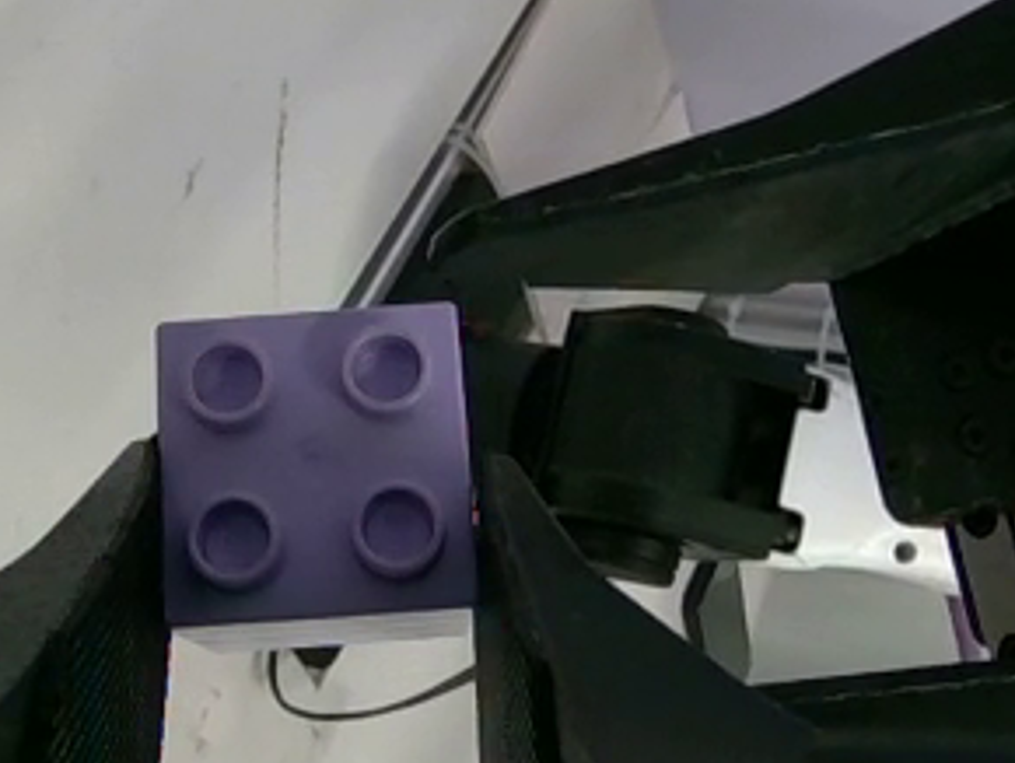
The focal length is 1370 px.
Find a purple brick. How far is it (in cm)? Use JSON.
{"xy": [313, 428], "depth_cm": 13.2}
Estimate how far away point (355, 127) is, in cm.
49.4
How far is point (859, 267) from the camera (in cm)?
19.9
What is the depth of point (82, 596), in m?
0.099
